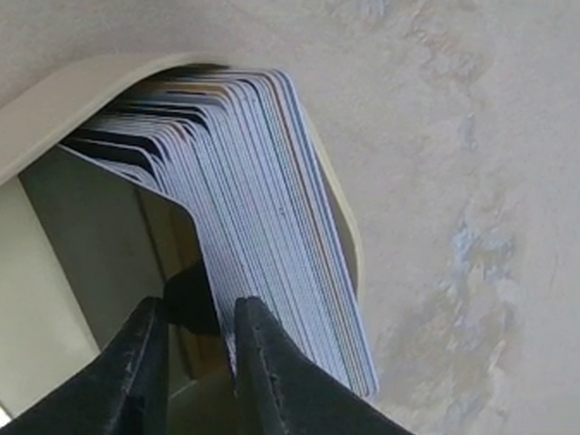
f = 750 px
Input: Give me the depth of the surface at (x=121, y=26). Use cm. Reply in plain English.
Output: The camera is 18.5 centimetres from the surface at (x=121, y=26).
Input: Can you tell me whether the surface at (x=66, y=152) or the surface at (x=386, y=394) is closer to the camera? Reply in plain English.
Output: Should be the surface at (x=66, y=152).
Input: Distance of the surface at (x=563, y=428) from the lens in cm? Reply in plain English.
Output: It's roughly 38.4 centimetres from the lens.
